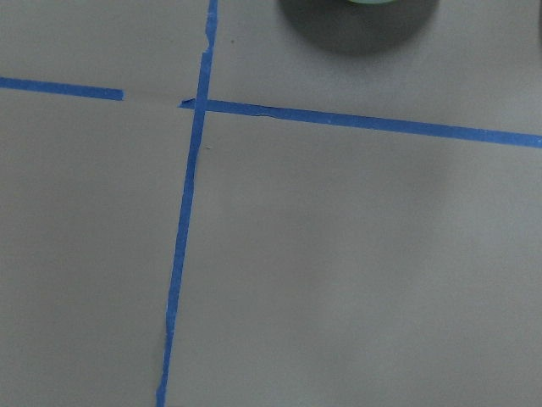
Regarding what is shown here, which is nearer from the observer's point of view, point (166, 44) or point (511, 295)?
point (511, 295)

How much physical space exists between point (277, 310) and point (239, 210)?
92 millimetres

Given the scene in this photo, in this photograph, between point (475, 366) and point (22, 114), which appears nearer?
point (475, 366)

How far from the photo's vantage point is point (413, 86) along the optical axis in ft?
1.066

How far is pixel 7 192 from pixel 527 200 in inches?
17.87

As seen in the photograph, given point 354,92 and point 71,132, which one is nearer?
point 354,92

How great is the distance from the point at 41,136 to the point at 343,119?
272 mm

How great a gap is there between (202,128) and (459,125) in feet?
0.707

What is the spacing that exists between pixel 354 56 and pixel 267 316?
0.765 feet

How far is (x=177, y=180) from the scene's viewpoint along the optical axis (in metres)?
0.345

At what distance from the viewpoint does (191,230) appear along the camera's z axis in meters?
0.344

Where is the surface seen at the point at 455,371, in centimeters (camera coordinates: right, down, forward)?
(15.1, 13.9, 32.2)

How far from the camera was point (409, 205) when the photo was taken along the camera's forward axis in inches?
12.81

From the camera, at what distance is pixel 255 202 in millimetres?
339

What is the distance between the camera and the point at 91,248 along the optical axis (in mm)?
353

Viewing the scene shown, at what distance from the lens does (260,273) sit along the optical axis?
33.8cm

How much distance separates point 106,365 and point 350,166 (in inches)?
10.99

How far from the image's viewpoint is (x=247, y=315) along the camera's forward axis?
0.339m

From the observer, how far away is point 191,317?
0.344m

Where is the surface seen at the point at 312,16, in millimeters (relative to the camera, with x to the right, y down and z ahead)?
(34, -158, 333)

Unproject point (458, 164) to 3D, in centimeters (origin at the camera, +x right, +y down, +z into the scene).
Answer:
(15.3, -3.1, 32.1)
